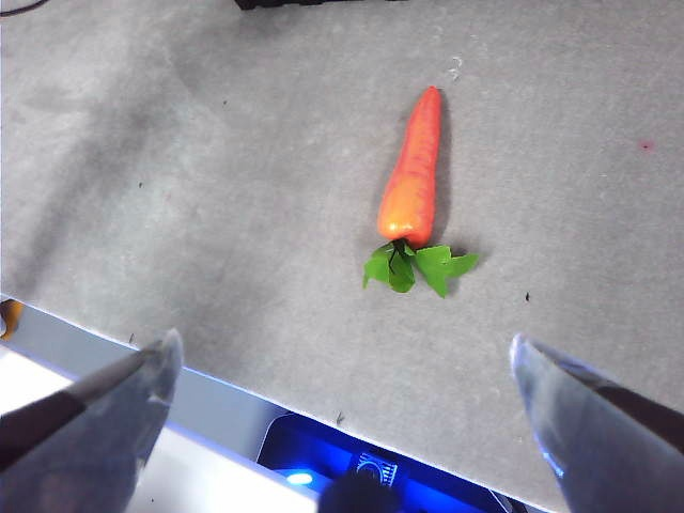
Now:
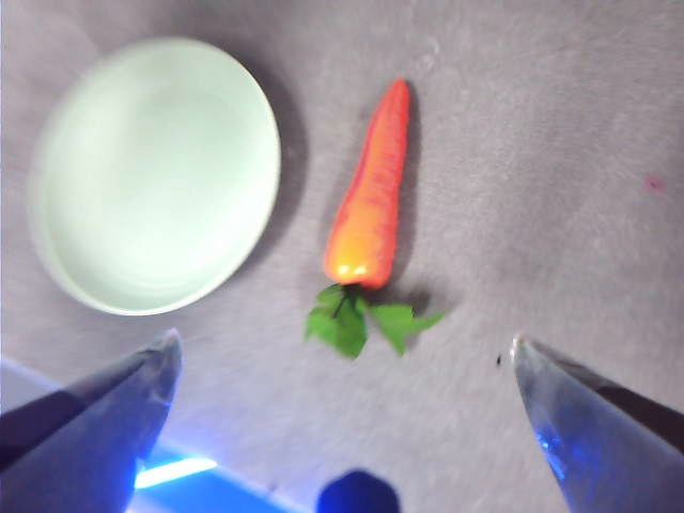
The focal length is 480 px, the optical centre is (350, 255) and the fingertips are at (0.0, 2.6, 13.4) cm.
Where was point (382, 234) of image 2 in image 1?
[423, 196]
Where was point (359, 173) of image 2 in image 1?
[402, 156]
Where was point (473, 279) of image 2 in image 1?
[502, 234]
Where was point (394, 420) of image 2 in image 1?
[441, 353]
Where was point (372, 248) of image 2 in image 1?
[415, 207]
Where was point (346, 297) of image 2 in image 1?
[396, 250]
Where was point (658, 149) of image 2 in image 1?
[646, 119]
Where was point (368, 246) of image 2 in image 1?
[412, 206]
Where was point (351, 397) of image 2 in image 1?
[403, 338]
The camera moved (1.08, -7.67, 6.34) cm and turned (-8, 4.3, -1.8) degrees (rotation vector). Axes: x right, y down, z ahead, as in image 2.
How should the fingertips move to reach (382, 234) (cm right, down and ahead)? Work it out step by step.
In image 1: (423, 196)
Lens distortion: small
Without the rotation = (423, 196) rotated by (8, -4.3, 1.8) degrees = (391, 129)
Parallax in y = 129 - 234 = -105 px
Pixels from centre = 129 - 255 = -126 px
Depth = (focal length · move down - pixels from centre · move ahead) / parallax = (480 · (-7.67) - (-126) · 6.34) / (-105) = (-3681.6 - (-798.84)) / (-105) = -2882.76 / (-105) = 27.5 cm
Right of the camera = (x - centre x) · depth / focal length = (382 - 350) · 27.5 / 480 = 1.8 cm
Down from the camera = (y - centre y) · depth / focal length = (234 - 255) · 27.5 / 480 = -1.2 cm
Offset = (right, down, depth) - fingertips = (1.8, -1.2, 27.5) - (0.0, 2.6, 13.4) = (1.8, -3.8, 14.1) cm
Between the fingers? no
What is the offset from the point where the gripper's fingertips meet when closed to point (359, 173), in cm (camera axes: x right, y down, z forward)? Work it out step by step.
In image 1: (402, 156)
Lens distortion: small
Without the rotation = (402, 156) rotated by (8, -4.3, 1.8) degrees = (371, 86)
Parallax in y = 86 - 173 = -87 px
Pixels from centre = 86 - 255 = -169 px
Depth = (focal length · move down - pixels from centre · move ahead) / parallax = (480 · (-7.67) - (-169) · 6.34) / (-87) = (-3681.6 - (-1071.46)) / (-87) = -2610.14 / (-87) = 30.0 cm
Right of the camera = (x - centre x) · depth / focal length = (359 - 350) · 30.0 / 480 = 0.6 cm
Down from the camera = (y - centre y) · depth / focal length = (173 - 255) · 30.0 / 480 = -5.1 cm
Offset = (right, down, depth) - fingertips = (0.6, -5.1, 30.0) - (0.0, 2.6, 13.4) = (0.6, -7.7, 16.6) cm
Between the fingers? no
